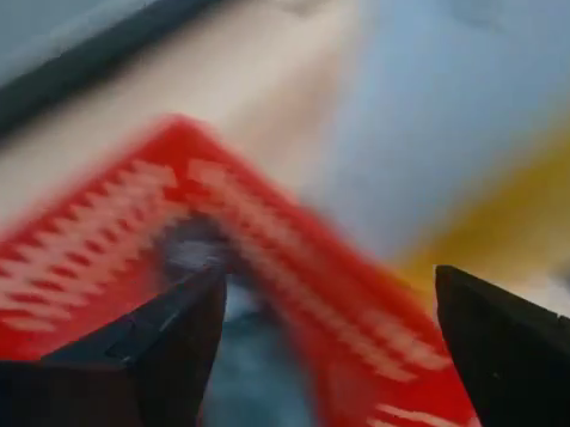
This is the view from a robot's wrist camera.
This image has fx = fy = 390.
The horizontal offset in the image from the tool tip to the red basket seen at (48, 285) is 10 centimetres to the left.
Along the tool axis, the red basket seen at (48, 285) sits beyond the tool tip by 3 centimetres.
